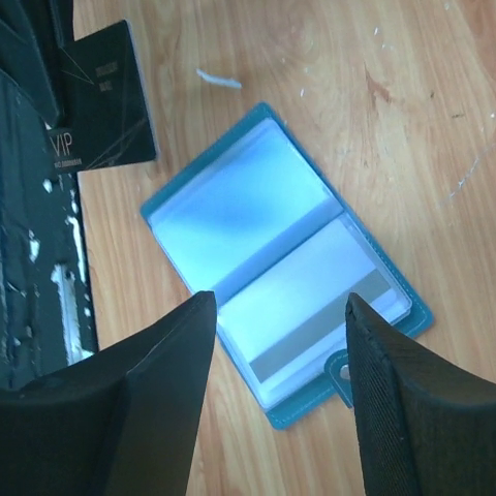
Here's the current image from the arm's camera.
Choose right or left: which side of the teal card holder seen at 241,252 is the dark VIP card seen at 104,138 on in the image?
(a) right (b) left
b

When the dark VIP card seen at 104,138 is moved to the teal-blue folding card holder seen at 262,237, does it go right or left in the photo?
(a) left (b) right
b

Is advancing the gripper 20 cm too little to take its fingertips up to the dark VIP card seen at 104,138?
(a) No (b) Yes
a

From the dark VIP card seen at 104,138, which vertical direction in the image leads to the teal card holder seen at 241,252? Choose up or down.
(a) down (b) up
a

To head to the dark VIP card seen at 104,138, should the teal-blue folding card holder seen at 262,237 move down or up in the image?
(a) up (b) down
a

